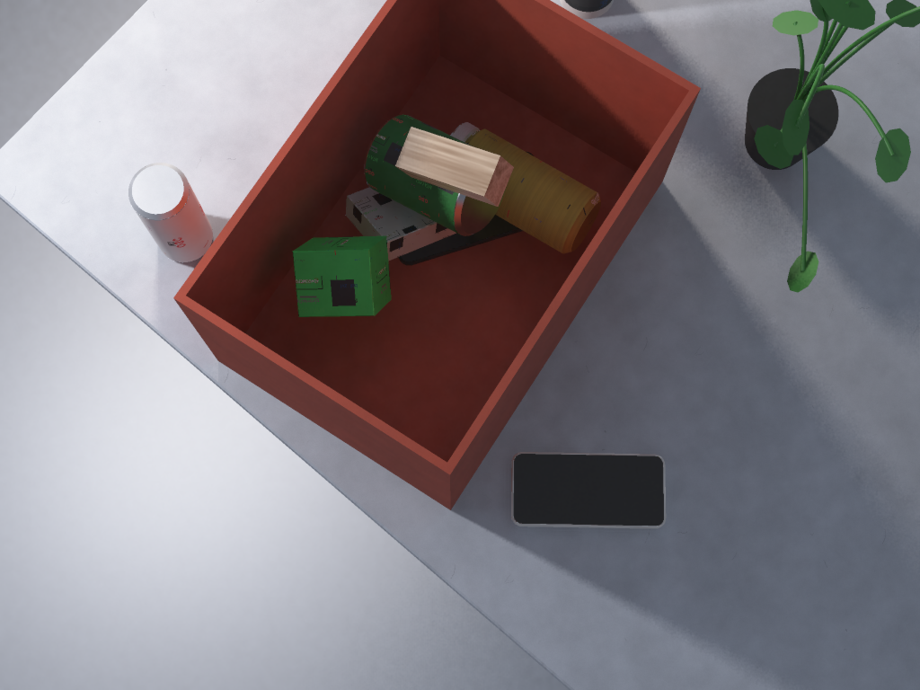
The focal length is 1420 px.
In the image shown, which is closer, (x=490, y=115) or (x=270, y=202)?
(x=270, y=202)

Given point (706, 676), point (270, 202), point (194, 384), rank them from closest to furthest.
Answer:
point (270, 202), point (706, 676), point (194, 384)

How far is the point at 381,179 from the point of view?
1258 mm

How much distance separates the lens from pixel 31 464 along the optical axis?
7.222 feet

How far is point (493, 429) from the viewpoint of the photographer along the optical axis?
1223mm

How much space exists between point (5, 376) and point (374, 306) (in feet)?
3.899

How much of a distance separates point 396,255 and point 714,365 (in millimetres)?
317

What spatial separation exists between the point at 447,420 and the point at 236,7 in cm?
47.1

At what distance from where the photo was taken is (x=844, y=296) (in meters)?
1.356

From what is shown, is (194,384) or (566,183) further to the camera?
(194,384)

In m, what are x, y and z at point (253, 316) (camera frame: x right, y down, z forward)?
(-0.193, -0.027, 1.336)

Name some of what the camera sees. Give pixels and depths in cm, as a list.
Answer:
- jar (538,194): 127.9 cm
- block (455,166): 117.9 cm

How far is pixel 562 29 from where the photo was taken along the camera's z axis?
1204mm

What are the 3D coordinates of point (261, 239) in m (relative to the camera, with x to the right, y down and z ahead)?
(-0.170, -0.091, 1.223)

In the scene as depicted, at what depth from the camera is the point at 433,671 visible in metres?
2.130

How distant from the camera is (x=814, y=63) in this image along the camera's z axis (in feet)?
4.021

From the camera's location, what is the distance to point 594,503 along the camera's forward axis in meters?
1.300

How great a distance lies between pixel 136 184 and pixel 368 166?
203 millimetres
